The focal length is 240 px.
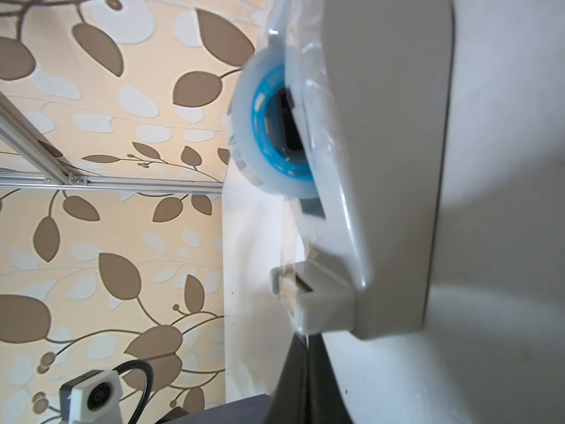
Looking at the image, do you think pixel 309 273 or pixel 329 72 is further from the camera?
pixel 309 273

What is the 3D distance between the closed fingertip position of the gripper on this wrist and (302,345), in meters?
0.016

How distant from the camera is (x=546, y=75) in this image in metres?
0.047

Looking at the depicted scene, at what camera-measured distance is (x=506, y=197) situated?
2.18 inches

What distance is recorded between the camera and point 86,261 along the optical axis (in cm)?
73.2

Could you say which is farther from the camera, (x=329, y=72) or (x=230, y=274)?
(x=230, y=274)

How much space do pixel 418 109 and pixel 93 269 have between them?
889 millimetres

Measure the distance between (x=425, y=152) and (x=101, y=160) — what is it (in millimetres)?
810

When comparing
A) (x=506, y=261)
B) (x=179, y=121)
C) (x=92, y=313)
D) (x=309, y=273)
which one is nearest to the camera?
(x=506, y=261)

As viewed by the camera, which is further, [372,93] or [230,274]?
[230,274]

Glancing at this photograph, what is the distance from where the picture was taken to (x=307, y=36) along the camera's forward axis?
6.0 centimetres

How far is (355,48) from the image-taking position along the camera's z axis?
0.194 feet

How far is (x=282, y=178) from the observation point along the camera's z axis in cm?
7.5

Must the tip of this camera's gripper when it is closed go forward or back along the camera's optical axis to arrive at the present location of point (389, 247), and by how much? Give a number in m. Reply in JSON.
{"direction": "back", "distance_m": 0.024}

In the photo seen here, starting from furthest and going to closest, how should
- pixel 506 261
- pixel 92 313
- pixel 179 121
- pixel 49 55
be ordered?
pixel 92 313, pixel 179 121, pixel 49 55, pixel 506 261

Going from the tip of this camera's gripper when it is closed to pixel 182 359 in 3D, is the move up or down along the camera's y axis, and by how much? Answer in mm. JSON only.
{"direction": "down", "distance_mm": 353}

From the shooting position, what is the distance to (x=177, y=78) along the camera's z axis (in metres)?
0.439

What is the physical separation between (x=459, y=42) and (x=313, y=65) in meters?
0.048

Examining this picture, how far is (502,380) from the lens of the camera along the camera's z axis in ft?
0.190

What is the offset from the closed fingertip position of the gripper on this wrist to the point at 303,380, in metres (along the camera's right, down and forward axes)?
(-0.004, -0.004, -0.028)

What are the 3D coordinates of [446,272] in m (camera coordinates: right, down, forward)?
(0.053, 0.018, 0.072)

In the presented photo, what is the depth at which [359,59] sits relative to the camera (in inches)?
2.35

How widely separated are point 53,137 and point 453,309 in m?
0.780

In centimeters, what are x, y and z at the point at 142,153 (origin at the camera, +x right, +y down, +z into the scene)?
(-36.1, -14.5, 66.1)

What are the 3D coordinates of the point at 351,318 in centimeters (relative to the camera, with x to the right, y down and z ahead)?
(2.3, 3.3, 7.7)

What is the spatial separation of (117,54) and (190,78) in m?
0.103
